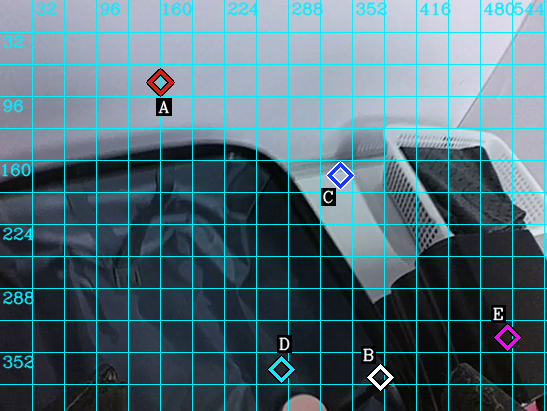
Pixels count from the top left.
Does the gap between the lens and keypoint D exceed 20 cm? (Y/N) Y
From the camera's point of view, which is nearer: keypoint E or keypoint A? I'd say keypoint E.
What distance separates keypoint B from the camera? The depth is 34 cm.
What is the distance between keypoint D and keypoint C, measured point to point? 37 cm or so.
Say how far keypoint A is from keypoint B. Around 42 cm, point to point.
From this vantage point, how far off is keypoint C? Close to 66 cm.
